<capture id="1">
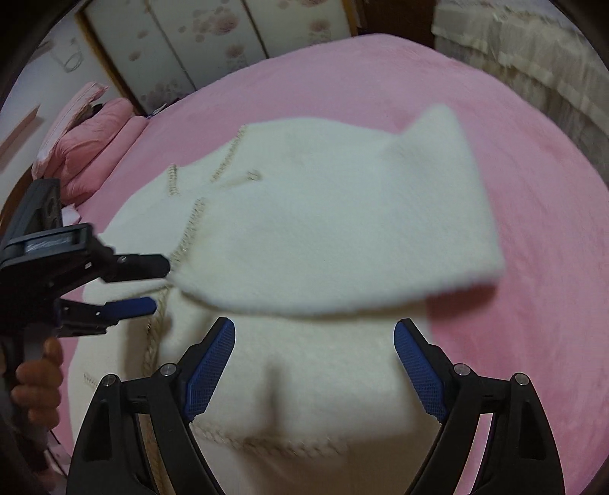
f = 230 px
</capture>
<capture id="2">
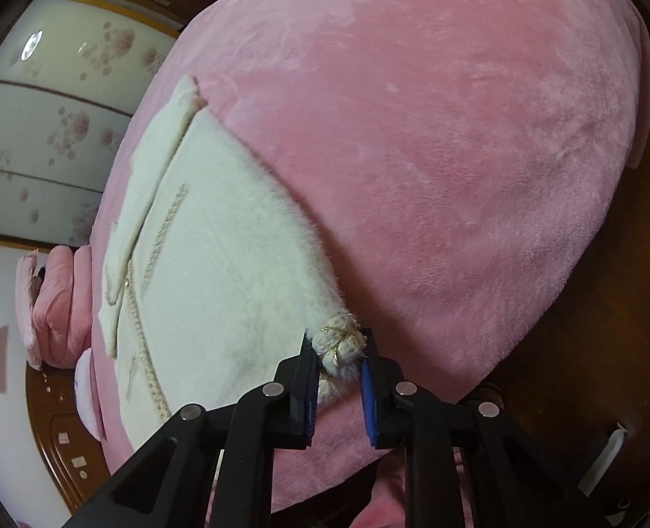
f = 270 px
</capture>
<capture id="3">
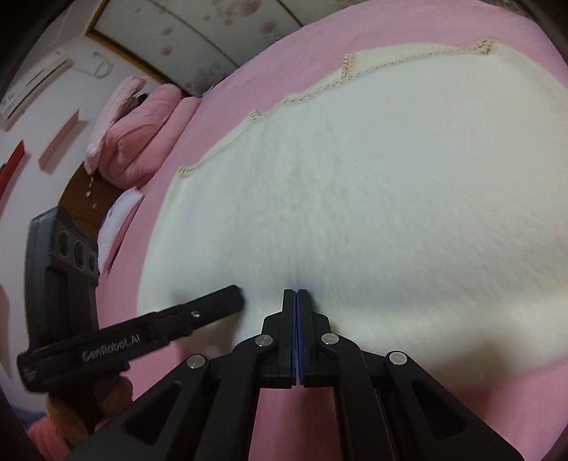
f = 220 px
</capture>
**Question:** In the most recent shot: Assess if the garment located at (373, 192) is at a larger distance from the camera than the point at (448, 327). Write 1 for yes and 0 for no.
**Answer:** 1

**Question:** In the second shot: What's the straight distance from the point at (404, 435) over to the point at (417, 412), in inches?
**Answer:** about 0.3 inches

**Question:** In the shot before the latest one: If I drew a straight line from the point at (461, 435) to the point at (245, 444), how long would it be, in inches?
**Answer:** about 2.4 inches

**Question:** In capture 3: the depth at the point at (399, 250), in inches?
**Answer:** about 4.3 inches

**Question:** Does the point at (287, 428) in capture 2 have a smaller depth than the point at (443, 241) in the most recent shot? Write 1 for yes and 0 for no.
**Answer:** 1

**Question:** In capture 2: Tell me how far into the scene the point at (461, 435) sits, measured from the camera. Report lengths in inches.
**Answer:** about 2.3 inches

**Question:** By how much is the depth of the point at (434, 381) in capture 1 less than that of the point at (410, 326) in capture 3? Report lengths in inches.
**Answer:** 0.9 inches

